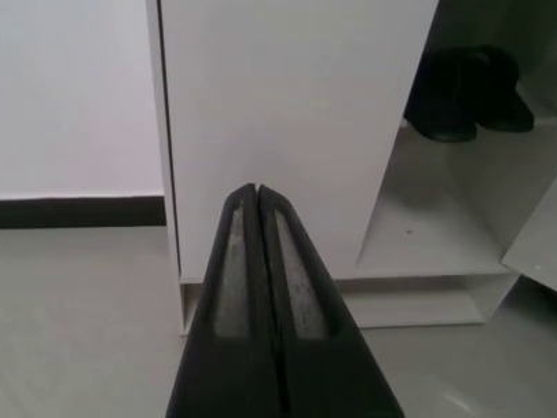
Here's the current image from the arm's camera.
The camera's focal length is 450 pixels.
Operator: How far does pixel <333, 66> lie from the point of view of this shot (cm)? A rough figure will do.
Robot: ~47 centimeters
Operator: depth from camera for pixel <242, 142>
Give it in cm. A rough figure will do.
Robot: ~51 centimeters
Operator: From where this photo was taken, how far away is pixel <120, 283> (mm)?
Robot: ~818 millimeters
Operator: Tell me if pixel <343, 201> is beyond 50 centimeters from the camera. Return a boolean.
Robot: true
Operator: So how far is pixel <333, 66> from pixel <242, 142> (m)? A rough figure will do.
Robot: ~0.12 meters
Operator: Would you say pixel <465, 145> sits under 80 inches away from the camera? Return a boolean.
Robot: true
